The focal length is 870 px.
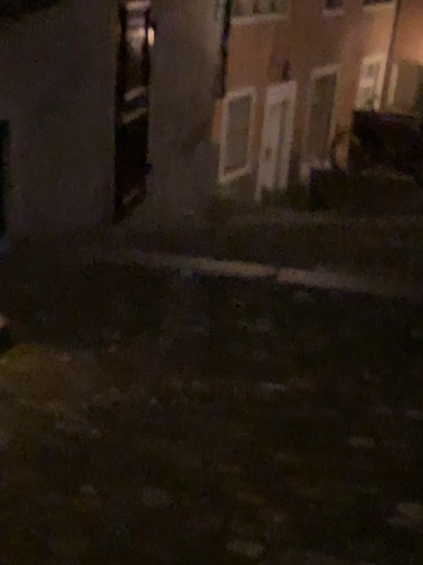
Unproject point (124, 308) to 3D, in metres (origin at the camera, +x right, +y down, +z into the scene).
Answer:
(-0.43, 0.13, 4.32)

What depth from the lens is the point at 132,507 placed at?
2438 millimetres

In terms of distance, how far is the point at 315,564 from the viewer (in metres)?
2.25

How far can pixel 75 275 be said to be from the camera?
4.81m

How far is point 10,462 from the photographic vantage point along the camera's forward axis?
8.51ft

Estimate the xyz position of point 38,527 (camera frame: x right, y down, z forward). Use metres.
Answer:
(-0.46, 0.65, 2.27)

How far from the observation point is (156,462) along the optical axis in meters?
2.72

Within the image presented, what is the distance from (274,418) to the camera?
317 cm

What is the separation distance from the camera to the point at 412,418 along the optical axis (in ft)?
10.8

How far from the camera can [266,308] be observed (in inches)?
180

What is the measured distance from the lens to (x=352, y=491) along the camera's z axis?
267 centimetres
